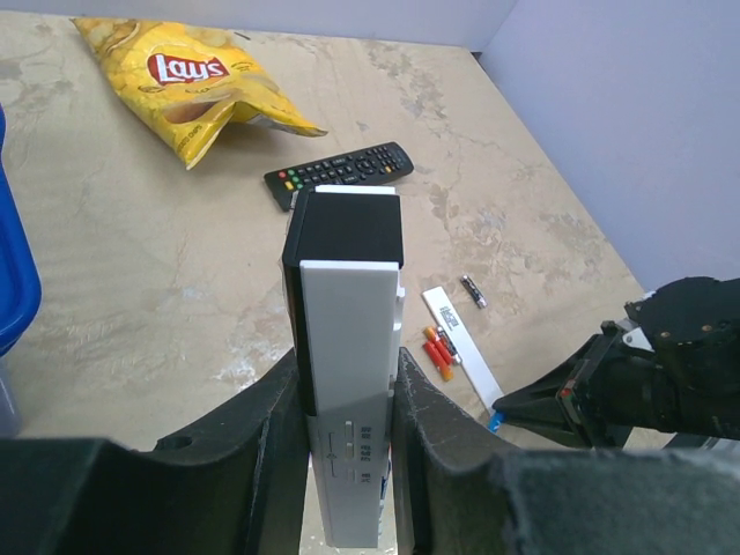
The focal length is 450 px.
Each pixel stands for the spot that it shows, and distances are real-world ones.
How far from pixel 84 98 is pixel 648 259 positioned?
777 millimetres

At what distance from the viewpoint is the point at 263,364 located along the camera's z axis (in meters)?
0.382

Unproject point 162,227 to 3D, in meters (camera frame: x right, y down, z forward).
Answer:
(-0.194, -0.049, 0.405)

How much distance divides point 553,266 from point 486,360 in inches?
8.22

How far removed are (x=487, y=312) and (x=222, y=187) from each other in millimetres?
319

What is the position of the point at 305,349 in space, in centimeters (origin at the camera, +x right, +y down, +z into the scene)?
(-1.5, 1.5, 9.7)

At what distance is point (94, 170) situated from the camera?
1.324 feet

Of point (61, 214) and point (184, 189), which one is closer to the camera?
point (61, 214)

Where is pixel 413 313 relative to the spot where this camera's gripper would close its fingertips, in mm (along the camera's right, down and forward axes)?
(46, 10, 328)

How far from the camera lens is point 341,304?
0.087m

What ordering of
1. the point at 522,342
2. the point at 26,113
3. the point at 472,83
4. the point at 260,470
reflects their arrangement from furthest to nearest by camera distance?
the point at 472,83 → the point at 522,342 → the point at 26,113 → the point at 260,470

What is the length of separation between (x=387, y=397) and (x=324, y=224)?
4.5 cm

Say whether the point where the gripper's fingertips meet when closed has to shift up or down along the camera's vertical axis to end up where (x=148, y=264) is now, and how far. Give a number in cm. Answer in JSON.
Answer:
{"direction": "up", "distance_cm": 3.9}

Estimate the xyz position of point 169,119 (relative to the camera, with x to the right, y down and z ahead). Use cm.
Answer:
(-18.3, -14.2, 39.4)

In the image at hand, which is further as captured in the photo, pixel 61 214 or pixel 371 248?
pixel 61 214

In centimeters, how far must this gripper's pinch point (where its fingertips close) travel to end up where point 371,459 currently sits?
3.4

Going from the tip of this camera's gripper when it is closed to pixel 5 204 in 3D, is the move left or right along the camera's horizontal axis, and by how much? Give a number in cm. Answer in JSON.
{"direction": "left", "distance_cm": 12.6}

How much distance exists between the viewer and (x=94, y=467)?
35 mm

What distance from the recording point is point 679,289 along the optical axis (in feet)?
0.965

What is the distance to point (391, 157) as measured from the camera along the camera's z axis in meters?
0.547

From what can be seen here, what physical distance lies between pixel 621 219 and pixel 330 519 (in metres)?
0.724

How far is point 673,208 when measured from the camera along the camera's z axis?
2.173ft

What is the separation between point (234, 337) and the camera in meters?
0.383

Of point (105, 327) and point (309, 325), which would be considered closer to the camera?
point (309, 325)

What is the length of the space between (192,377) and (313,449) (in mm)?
263

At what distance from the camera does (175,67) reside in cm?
47.1

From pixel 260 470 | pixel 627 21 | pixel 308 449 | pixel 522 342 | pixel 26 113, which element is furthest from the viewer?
pixel 627 21
